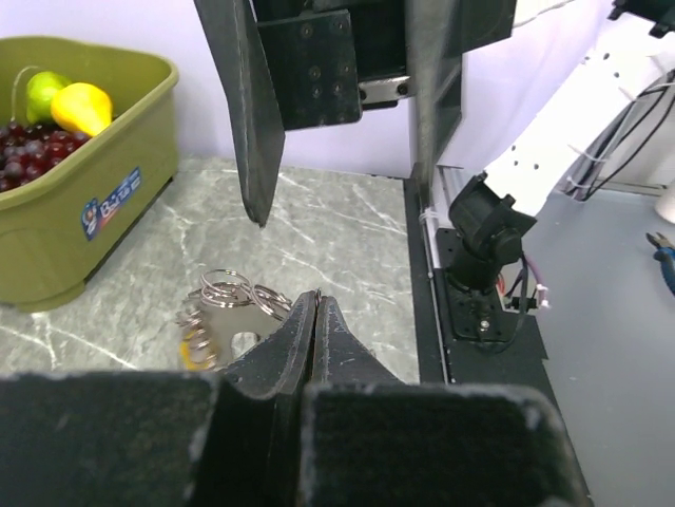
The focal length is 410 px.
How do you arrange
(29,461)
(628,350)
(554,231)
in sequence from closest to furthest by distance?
(29,461)
(628,350)
(554,231)

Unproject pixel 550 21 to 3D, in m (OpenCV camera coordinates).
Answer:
(0.316, -0.346, 0.602)

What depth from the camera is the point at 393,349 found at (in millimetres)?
478

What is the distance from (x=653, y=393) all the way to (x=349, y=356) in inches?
21.19

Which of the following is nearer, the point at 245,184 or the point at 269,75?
the point at 245,184

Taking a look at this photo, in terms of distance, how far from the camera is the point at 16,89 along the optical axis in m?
0.606

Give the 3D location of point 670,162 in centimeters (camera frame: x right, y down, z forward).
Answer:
(63.2, -17.8, 77.2)

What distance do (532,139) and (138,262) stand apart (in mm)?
487

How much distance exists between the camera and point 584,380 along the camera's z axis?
0.470m

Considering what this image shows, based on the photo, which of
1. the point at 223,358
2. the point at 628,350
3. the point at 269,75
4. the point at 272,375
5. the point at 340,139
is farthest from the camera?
the point at 340,139

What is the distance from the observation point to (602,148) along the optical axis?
2.247 feet

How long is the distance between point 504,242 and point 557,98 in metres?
0.154

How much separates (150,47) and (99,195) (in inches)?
12.93

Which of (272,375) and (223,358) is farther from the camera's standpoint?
(223,358)

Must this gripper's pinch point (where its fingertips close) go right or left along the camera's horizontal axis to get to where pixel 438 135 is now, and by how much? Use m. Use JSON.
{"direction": "right", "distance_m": 0.039}

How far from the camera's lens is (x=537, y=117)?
1.415 ft

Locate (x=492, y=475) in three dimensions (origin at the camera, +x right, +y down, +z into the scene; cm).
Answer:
(1.1, 1.6, 3.0)

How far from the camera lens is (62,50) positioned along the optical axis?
603 millimetres

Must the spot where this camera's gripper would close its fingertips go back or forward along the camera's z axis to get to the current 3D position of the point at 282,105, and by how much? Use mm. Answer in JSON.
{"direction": "forward", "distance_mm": 41}

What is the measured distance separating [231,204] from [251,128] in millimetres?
512

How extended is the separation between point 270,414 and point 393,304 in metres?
0.487

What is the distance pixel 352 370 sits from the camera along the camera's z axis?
0.269 ft

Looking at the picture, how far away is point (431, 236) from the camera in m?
0.625

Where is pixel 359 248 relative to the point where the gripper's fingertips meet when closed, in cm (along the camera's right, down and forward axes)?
(3.9, -2.8, 44.5)

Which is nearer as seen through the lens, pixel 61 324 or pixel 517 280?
pixel 61 324

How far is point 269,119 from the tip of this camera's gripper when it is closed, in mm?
76

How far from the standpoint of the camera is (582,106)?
0.394 metres
